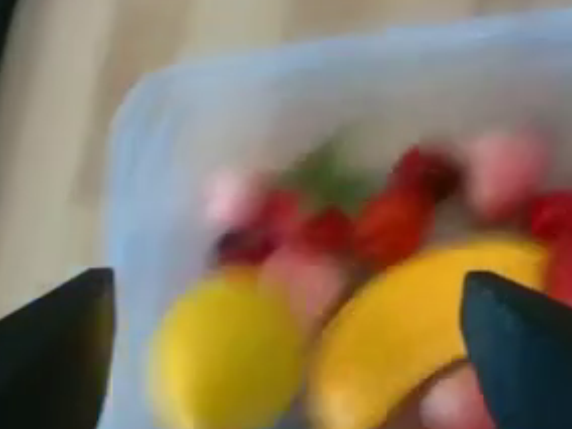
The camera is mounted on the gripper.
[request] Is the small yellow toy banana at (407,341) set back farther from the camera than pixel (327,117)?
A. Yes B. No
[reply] B. No
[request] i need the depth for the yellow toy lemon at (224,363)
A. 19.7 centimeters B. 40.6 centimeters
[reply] A. 19.7 centimeters
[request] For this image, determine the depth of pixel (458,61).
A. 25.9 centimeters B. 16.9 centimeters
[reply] A. 25.9 centimeters
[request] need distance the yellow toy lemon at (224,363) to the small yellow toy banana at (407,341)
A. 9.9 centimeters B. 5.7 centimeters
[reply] B. 5.7 centimeters
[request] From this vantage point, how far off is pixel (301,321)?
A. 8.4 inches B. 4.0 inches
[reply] A. 8.4 inches
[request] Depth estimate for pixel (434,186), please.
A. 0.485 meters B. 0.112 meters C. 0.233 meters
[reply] C. 0.233 meters
